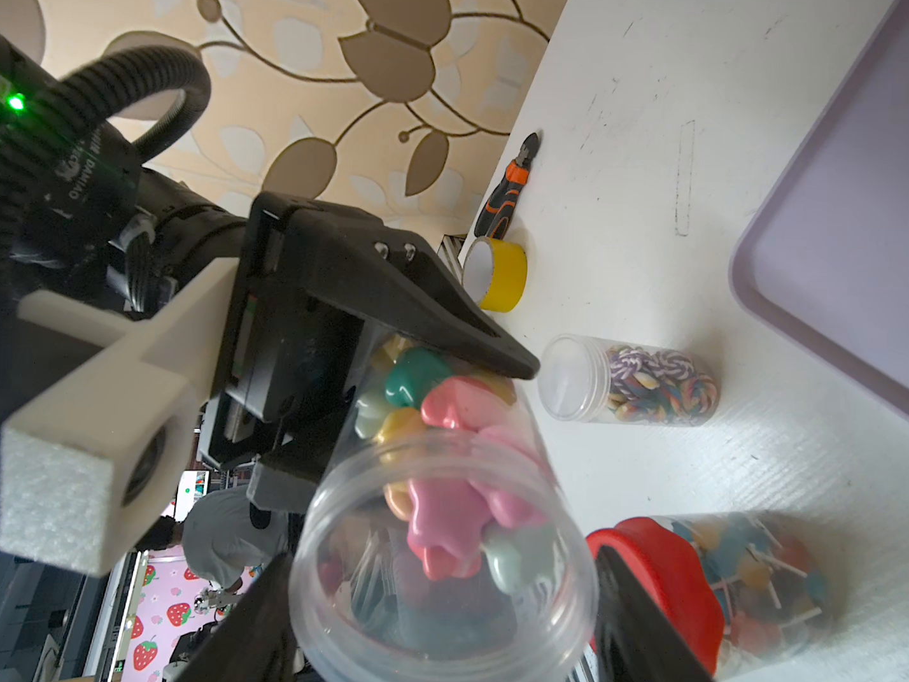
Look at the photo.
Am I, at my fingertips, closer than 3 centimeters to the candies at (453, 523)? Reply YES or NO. YES
